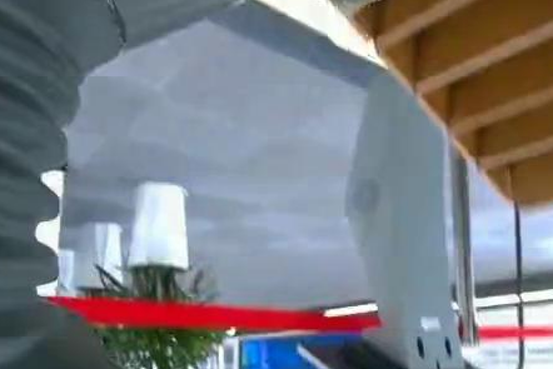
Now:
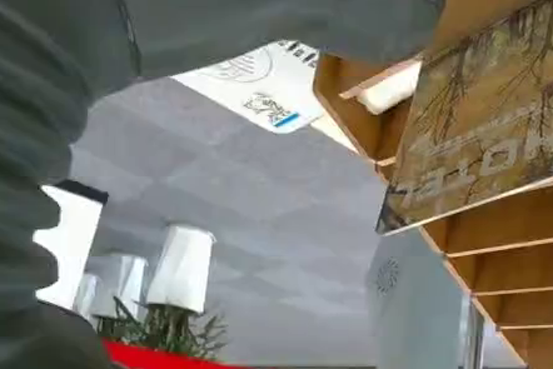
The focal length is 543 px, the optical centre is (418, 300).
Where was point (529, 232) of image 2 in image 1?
[496, 39]
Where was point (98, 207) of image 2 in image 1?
[62, 175]
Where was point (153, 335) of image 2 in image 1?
[142, 297]
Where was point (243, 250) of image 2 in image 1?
[217, 200]
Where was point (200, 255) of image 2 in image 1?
[174, 211]
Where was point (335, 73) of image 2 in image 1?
out of view
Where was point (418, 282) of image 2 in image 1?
[398, 196]
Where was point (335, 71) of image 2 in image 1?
out of view
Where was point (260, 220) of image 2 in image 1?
[229, 164]
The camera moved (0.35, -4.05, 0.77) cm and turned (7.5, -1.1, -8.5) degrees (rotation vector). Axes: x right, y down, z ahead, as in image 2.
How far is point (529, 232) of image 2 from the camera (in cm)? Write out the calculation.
Match in image 1: (496, 39)
Lens distortion: small
With the camera's turn undone = (496, 39) rotated by (-7.5, 1.1, 8.5) degrees = (533, 135)
Parallax in y = 135 - 232 = -97 px
Pixels from centre = 135 - 300 = -165 px
Depth = (focal length * move down - pixels from centre * move ahead) / parallax = (543 * (-4.05) - (-165) * 0.77) / (-97) = (-2199.15 - (-127.05)) / (-97) = -2072.1 / (-97) = 21.4 cm
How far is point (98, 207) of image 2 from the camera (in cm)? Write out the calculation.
Match in image 1: (62, 175)
Lens distortion: small
With the camera's turn undone = (62, 175) rotated by (-7.5, 1.1, 8.5) degrees = (102, 201)
Parallax in y = 201 - 207 = -6 px, too small to triangulate
Depth: about 267.2 cm
